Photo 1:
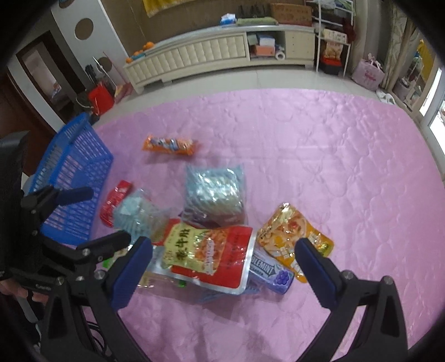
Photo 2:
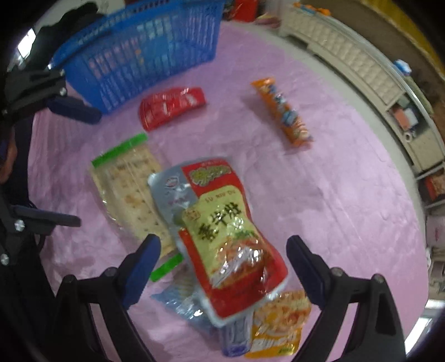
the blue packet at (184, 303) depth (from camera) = 4.8 in.
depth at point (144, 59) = 6.2 in.
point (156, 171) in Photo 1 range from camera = 10.5 in.
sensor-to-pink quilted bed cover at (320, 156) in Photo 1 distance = 8.6 in.
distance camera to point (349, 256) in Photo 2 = 5.4 in.
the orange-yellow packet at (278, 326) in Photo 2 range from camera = 4.5 in.
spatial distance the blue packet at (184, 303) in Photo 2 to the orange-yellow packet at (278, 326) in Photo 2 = 3.5 in.
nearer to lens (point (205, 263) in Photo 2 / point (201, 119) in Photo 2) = Point (205, 263) in Photo 2.
